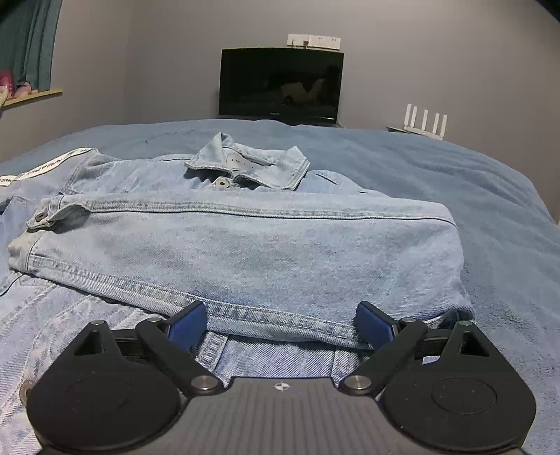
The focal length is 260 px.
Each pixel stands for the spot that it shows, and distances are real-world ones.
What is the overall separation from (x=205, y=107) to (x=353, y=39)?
43.52 inches

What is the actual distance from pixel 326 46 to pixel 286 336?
1770mm

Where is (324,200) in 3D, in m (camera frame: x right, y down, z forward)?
(0.040, -0.047, 0.243)

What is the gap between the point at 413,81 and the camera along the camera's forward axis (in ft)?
4.048

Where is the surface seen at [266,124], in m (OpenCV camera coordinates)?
(-0.040, -0.343, 0.664)

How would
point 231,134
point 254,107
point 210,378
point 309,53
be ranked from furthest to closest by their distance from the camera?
point 254,107 > point 309,53 > point 231,134 > point 210,378

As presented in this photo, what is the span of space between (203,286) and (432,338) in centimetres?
13.2

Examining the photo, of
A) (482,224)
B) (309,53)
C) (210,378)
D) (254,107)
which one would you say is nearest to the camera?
(210,378)

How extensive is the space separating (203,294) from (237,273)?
2.8 cm

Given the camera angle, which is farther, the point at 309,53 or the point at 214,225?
the point at 309,53

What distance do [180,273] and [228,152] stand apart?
0.910 ft

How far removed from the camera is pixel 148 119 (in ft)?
5.529

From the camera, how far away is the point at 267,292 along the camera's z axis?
16.3cm

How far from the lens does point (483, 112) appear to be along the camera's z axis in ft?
3.842

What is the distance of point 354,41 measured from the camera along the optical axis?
120.5 centimetres

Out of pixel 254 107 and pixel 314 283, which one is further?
pixel 254 107

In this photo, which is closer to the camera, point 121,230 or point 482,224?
point 121,230

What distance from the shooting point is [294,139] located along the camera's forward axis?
534mm

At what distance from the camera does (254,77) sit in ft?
4.322

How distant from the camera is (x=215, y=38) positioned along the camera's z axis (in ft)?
4.387

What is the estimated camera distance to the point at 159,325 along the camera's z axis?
0.095 m

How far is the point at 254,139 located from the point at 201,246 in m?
0.382

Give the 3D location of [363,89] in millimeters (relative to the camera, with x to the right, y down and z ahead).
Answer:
(507, -983, 1342)
